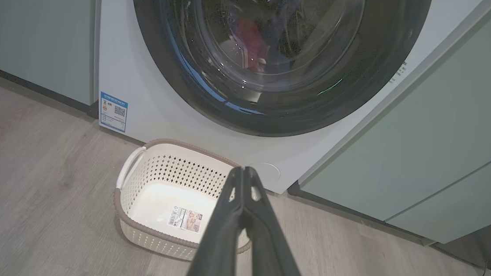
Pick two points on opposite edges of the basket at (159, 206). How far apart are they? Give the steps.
Physical size ≈ 24.4 cm
Opposite edges: (141, 247), (187, 145)
Apparent size = √((187 − 141)² + (247 − 145)²) = 112 px
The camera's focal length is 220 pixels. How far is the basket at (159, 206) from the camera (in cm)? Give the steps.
Depth = focal length × physical size / apparent size = 220 × 24.4 / 112 = 47.9 cm
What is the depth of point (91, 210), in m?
0.48
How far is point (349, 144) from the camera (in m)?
0.58
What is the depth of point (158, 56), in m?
0.42
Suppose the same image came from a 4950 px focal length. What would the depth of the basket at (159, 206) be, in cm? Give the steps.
Depth = focal length × physical size / apparent size = 4950 × 24.4 / 112 = 1078.4 cm
